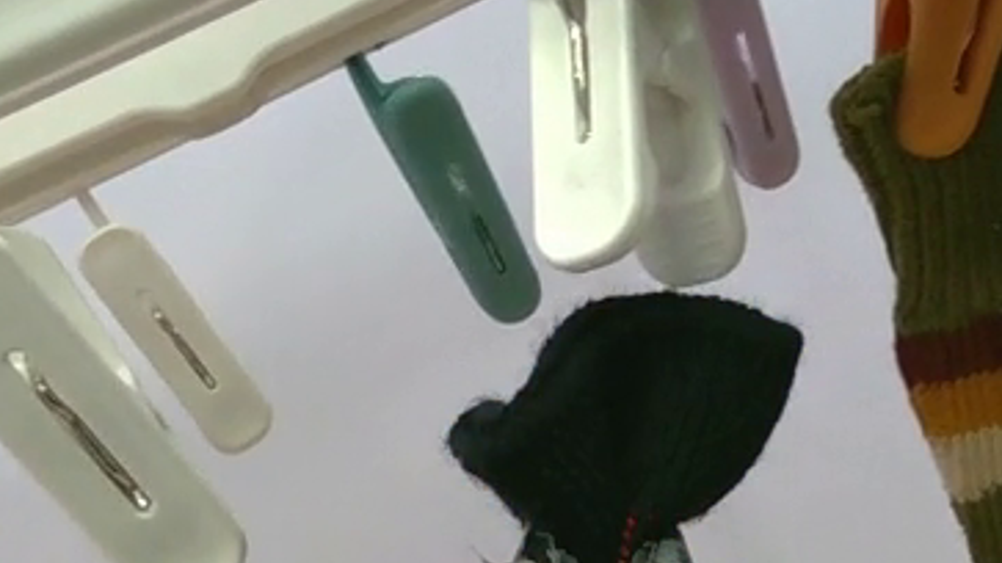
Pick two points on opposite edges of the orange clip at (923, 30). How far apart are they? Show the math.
Actual size ≈ 1.8 cm
Opposite edges: (875, 15), (999, 53)
Size in the image = √((999 − 875)² + (53 − 15)²) = 130 px
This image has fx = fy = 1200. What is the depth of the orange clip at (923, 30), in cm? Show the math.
Depth = focal length × actual size / size in the image = 1200 × 1.8 / 130 = 16.6 cm
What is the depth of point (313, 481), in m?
0.476
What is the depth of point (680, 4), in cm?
13.6
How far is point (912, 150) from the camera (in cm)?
17.0
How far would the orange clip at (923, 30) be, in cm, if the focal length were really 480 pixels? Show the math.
Depth = focal length × actual size / size in the image = 480 × 1.8 / 130 = 6.6 cm
